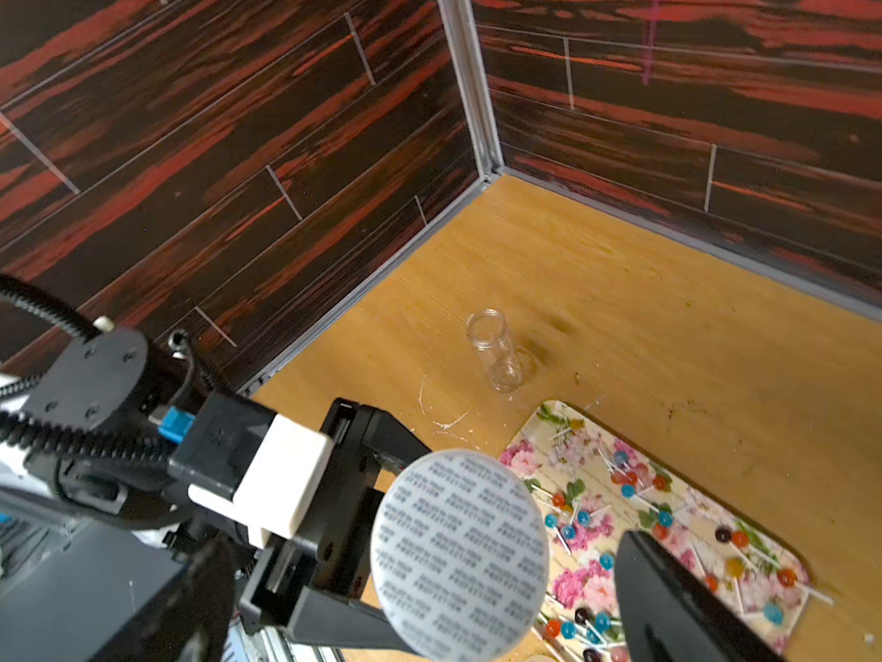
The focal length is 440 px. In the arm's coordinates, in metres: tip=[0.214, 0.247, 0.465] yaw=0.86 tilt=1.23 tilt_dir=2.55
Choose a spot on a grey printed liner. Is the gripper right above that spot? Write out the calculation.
Grey printed liner: at (460, 557)
Where the gripper would land: (456, 594)
Error right in the image ~ 0.001 m
Error up in the image ~ 0.008 m
Image right, in the arm's axes = (cos(yaw), sin(yaw)) = (cos(0.86), sin(0.86)) = (0.652, 0.758)
Image up, in the arm's axes = (-sin(yaw), cos(yaw)) = (-0.758, 0.652)
Move = error right * image right + error up * image up = 0.001 * (0.652, 0.758) + 0.008 * (-0.758, 0.652) = (-0.005, 0.006) m
Goal = tip + move = (0.214, 0.247) + (-0.005, 0.006) = (0.209, 0.253) m
Distance to move = sqrt((-0.005)**2 + 0.006**2) = 0.008 m
Lined up (within 0.02 m)? 0.008 < 0.02, so yes
